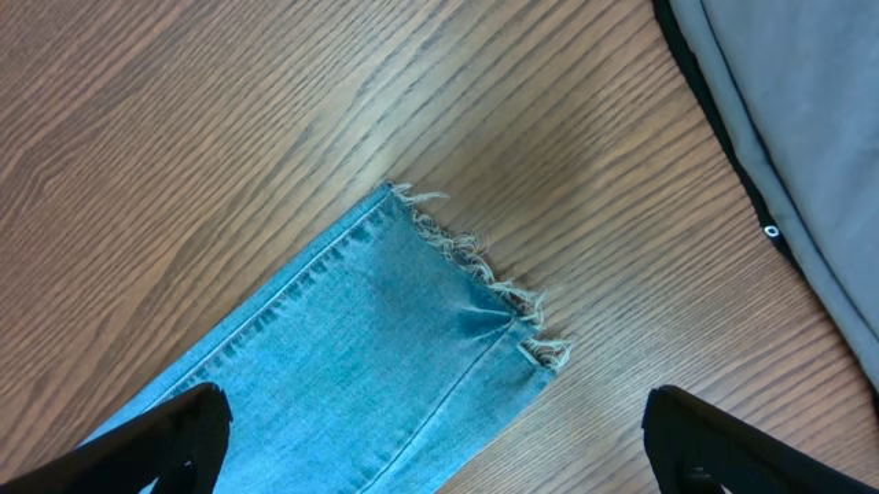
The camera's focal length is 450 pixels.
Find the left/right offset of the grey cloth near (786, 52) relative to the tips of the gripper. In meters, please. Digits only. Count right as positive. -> 0.181
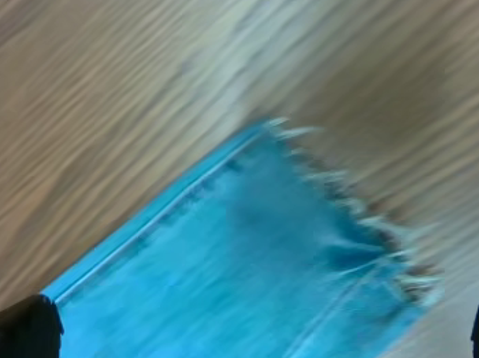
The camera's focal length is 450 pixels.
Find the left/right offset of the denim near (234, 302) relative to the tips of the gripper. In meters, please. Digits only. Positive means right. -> -0.022
